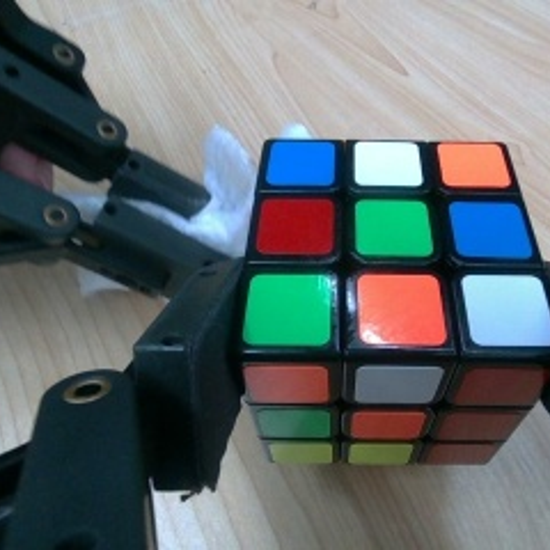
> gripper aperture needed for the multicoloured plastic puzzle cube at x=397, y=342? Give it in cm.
4.8
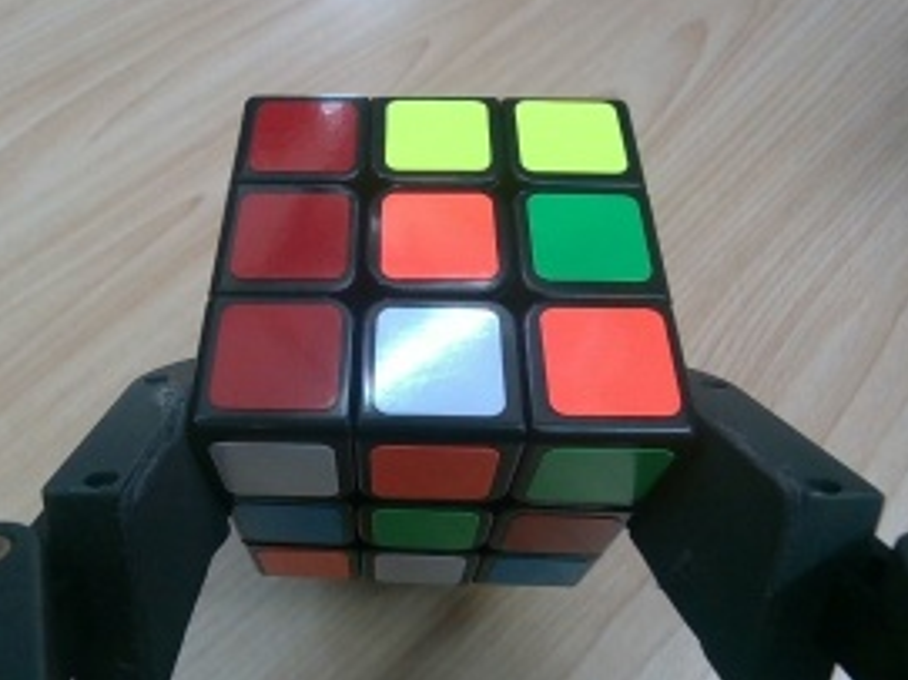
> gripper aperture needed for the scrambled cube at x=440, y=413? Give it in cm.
5.5
